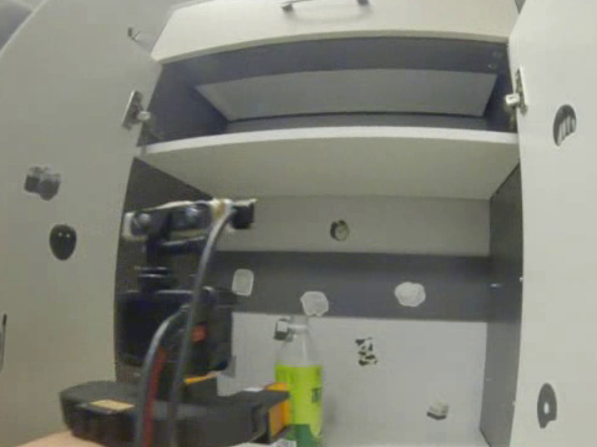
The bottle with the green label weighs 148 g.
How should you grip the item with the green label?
Gently around its middle, keeping it upright
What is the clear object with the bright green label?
A plastic bottle
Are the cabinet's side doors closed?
No, the side doors are standing open.
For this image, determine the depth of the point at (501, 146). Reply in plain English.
Roughly 0.409 meters from the viewpoint.
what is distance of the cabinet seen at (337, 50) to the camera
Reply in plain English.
About 0.509 meters from the camera.
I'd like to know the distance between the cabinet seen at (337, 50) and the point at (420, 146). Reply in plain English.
roughly 0.204 meters
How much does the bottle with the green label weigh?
148 g
